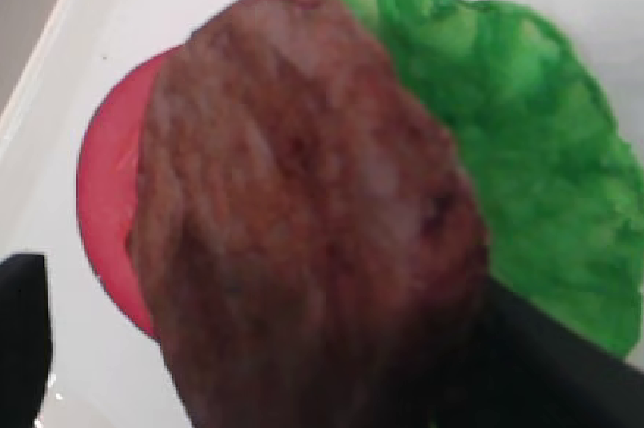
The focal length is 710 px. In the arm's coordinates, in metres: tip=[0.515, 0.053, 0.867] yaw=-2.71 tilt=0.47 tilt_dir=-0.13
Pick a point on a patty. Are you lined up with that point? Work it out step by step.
Patty: pixel (313, 264)
Spot straight below the gripper: (233, 298)
Offset right in the picture ≈ 0.019 m
Offset up in the picture ≈ 0.013 m
Picture right, in the arm's axes = (cos(yaw), sin(yaw)) = (cos(-2.71), sin(-2.71)) = (-0.908, -0.418)
Picture up, in the arm's axes = (-sin(yaw), cos(yaw)) = (0.418, -0.908)
Move = offset right × picture right + offset up × picture up = 0.019 × (-0.908, -0.418) + 0.013 × (0.418, -0.908) = (-0.012, -0.020) m
Target = tip + move = (0.515, 0.053) + (-0.012, -0.020) = (0.503, 0.033) m
Distance to move = √((-0.012)² + (-0.020)²) = 0.023 m
Lined up (within 0.02 m)? 0.023 ≥ 0.02, so no
